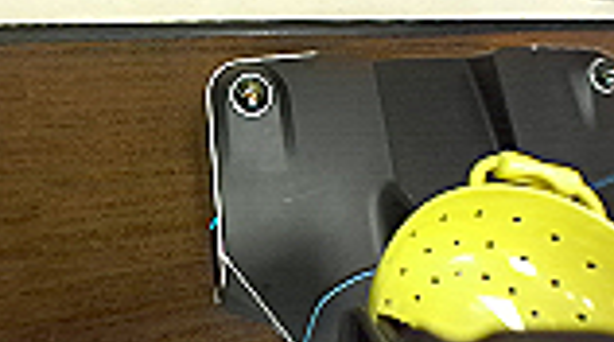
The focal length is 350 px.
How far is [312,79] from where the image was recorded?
1.549ft

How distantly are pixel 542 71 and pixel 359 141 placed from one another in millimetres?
321

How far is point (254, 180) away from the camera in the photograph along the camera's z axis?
434 millimetres

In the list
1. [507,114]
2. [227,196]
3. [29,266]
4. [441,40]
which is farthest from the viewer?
[441,40]

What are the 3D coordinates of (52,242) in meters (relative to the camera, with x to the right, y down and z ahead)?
(-0.460, 0.130, 0.631)

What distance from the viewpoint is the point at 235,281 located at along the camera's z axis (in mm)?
412

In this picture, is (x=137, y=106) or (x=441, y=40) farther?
(x=441, y=40)

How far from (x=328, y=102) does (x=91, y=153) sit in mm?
475

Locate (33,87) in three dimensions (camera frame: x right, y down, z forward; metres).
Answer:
(-0.511, -0.156, 0.650)

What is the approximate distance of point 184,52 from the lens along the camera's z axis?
0.707 metres

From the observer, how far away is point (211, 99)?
43.8 centimetres

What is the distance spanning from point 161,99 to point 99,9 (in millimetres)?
190

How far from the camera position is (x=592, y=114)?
1.780ft

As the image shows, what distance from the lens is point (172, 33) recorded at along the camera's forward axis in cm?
70.7

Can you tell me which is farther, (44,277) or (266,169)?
(44,277)

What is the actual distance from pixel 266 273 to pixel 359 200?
14.6 centimetres

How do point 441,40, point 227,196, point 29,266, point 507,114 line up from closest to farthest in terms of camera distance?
point 227,196 < point 507,114 < point 29,266 < point 441,40

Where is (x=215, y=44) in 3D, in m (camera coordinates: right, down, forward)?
(-0.188, -0.261, 0.724)

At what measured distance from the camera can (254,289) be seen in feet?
1.338

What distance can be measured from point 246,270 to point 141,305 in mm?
355

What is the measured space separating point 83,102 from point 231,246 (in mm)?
471

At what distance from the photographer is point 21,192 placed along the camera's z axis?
0.631 meters
